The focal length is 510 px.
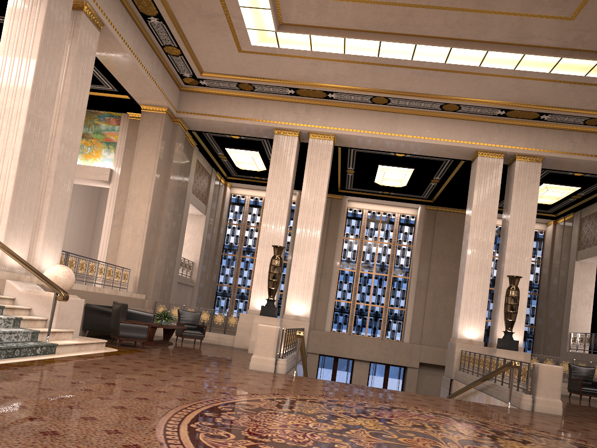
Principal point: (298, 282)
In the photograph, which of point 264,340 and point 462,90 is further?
point 462,90

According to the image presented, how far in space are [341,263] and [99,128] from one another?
424 inches

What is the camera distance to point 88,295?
443 inches

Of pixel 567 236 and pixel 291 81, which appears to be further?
pixel 567 236

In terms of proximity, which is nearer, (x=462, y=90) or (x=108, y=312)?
(x=108, y=312)

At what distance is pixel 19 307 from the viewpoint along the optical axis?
7868 mm

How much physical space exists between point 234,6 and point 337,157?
264 inches

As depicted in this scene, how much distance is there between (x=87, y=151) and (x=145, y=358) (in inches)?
368

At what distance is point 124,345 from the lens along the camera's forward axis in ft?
33.8

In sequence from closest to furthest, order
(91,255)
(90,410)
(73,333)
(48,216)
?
(90,410) → (73,333) → (48,216) → (91,255)

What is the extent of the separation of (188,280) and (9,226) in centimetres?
1077

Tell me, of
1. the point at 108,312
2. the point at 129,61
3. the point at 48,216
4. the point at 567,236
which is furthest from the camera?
the point at 567,236

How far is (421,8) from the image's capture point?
1023 cm

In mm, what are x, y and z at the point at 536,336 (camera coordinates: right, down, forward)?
(9619, 2151, 20746)

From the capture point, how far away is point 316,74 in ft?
43.5

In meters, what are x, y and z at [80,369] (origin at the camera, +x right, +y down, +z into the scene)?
(-2.67, 1.06, 6.29)

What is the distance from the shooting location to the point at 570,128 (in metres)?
14.0

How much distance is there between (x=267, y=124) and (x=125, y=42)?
15.0 feet

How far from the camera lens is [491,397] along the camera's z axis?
401 inches

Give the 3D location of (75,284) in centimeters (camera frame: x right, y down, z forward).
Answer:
(-465, 3, 1071)

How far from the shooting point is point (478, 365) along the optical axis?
11.9 meters

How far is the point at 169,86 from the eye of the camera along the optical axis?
1415 cm

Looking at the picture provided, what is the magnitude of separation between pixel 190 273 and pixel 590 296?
575 inches
